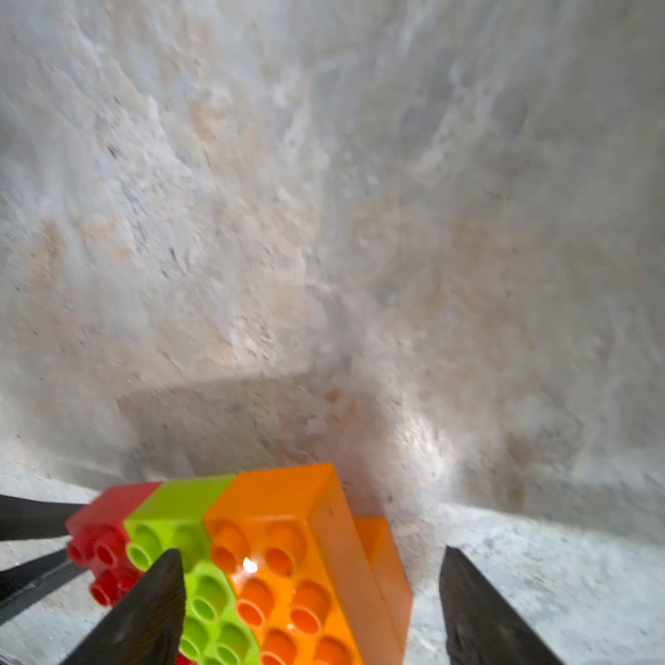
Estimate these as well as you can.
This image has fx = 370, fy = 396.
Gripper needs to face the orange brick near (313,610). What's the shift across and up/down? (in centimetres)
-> 0.1 cm to the right, then 0.4 cm down.
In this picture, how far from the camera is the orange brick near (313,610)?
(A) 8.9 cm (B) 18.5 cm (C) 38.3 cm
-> A
